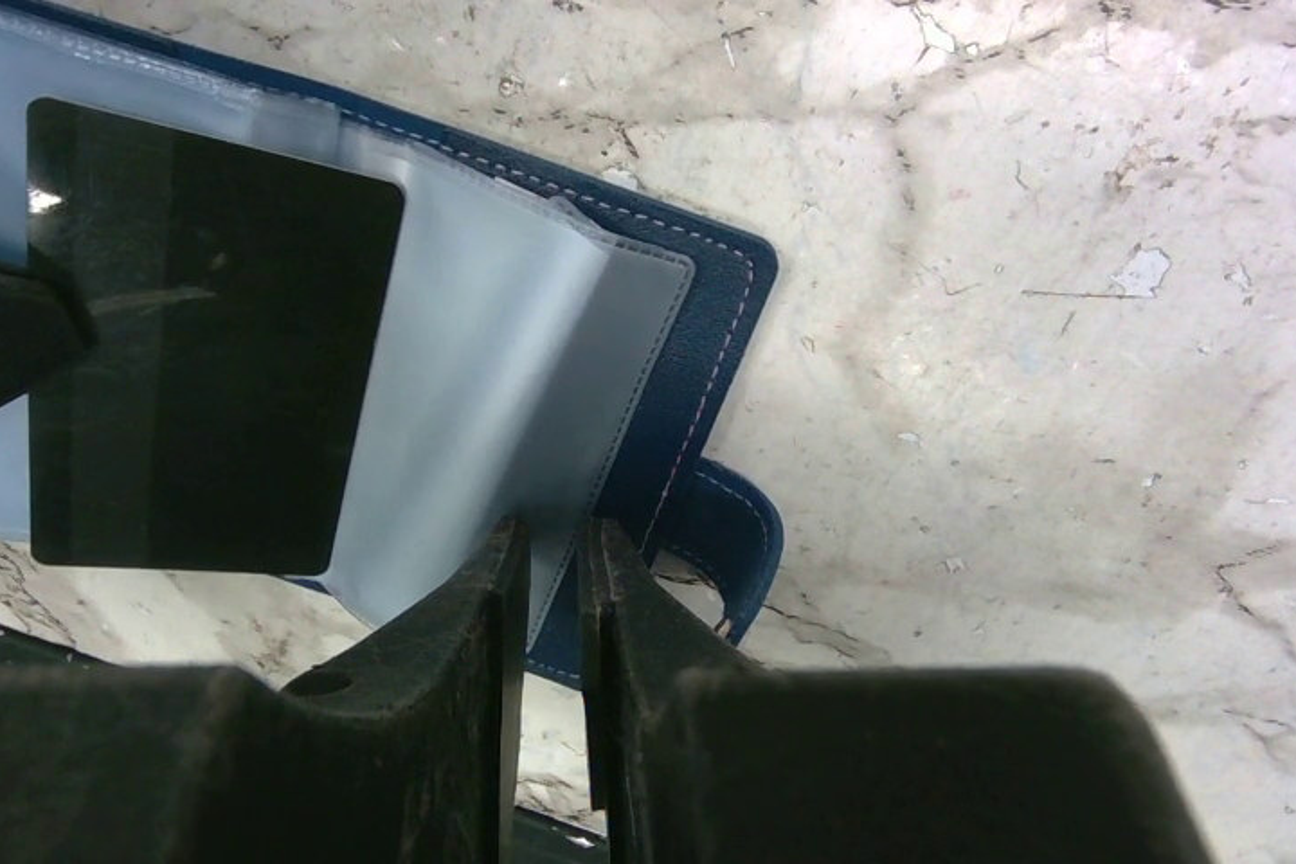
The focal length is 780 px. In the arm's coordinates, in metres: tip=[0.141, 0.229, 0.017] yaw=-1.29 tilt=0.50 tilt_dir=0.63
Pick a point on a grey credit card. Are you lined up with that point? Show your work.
Grey credit card: at (218, 242)
Going straight down, the gripper lands at: (565, 514)
Error right in the picture ≈ -0.054 m
Error up in the picture ≈ 0.055 m
Picture right, in the arm's axes = (cos(yaw), sin(yaw)) = (cos(-1.29), sin(-1.29)) = (0.277, -0.961)
Picture up, in the arm's axes = (-sin(yaw), cos(yaw)) = (0.961, 0.277)
Move = error right · picture right + error up · picture up = -0.054 · (0.277, -0.961) + 0.055 · (0.961, 0.277) = (0.038, 0.067) m
Goal = tip + move = (0.141, 0.229) + (0.038, 0.067) = (0.179, 0.296) m
Distance to move = √(0.038² + 0.067²) = 0.077 m
Lined up (within 0.02 m)? 0.077 ≥ 0.02, so no
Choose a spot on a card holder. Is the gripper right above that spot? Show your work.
Card holder: at (641, 279)
Going straight down, the gripper lands at: (565, 514)
Error right in the picture ≈ 0.015 m
Error up in the picture ≈ 0.049 m
Picture right, in the arm's axes = (cos(yaw), sin(yaw)) = (cos(-1.29), sin(-1.29)) = (0.277, -0.961)
Picture up, in the arm's axes = (-sin(yaw), cos(yaw)) = (0.961, 0.277)
Move = error right · picture right + error up · picture up = 0.015 · (0.277, -0.961) + 0.049 · (0.961, 0.277) = (0.051, -0.001) m
Goal = tip + move = (0.141, 0.229) + (0.051, -0.001) = (0.192, 0.228) m
Distance to move = √(0.051² + (-0.001)²) = 0.051 m
Lined up (within 0.02 m)? 0.051 ≥ 0.02, so no
